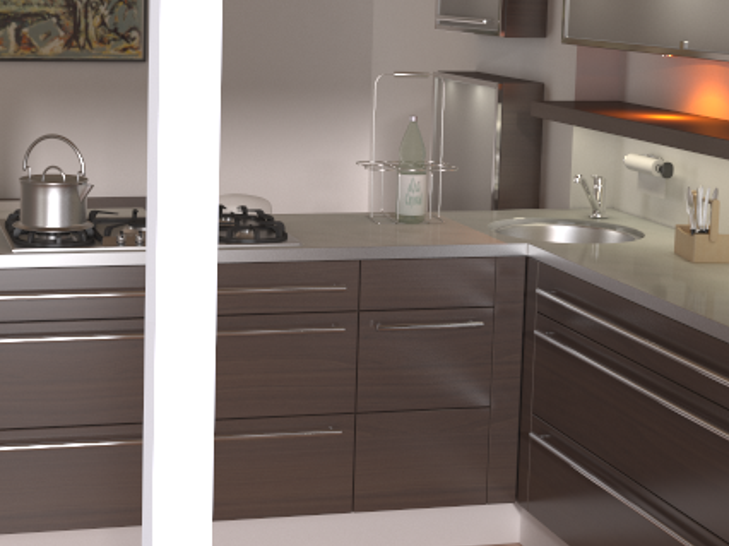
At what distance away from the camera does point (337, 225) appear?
454cm

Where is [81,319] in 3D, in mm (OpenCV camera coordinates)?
(-750, 124, 3994)

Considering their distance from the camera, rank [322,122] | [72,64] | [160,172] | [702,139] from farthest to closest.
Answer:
[322,122] → [72,64] → [702,139] → [160,172]

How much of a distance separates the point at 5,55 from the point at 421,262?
10.3ft

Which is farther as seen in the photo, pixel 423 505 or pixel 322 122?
pixel 322 122

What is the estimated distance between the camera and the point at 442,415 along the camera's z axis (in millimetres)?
4360

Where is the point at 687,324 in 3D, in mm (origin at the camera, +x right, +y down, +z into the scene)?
(723, 111, 3554)

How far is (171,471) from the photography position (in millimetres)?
594

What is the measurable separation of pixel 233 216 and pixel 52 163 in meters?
2.65

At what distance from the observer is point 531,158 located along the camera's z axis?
5.18m

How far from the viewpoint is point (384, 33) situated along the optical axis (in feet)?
23.2

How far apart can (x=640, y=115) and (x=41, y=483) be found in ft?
6.50

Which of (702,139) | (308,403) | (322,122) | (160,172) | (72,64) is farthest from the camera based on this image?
(322,122)

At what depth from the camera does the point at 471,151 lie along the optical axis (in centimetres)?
535

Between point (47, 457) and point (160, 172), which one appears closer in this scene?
point (160, 172)

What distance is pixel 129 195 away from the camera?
7008mm

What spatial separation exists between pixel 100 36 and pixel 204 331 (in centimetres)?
641

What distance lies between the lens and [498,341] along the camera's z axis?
4.37 meters

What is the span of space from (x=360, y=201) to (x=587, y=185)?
2.76 meters

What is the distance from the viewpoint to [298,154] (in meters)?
7.23

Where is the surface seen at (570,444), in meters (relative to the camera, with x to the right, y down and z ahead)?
(0.54, 0.45, 4.14)

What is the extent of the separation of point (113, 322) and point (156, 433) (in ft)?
11.4

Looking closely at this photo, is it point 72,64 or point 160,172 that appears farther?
point 72,64
